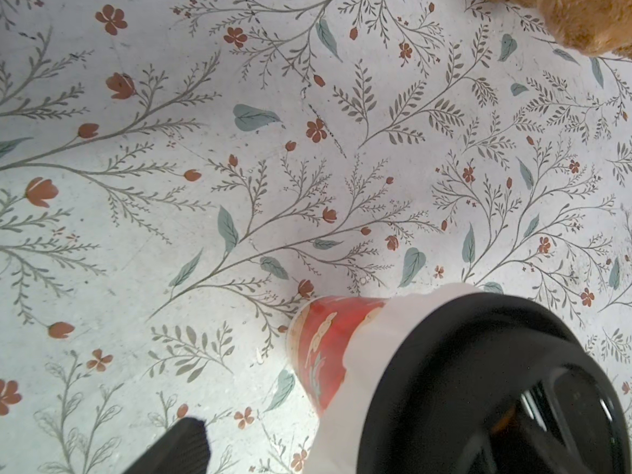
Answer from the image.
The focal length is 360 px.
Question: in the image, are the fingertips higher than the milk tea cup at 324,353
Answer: no

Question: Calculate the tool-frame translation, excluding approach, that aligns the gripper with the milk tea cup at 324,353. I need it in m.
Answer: left 0.019 m; down 0.046 m

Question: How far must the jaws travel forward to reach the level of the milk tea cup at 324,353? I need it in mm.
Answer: 74 mm

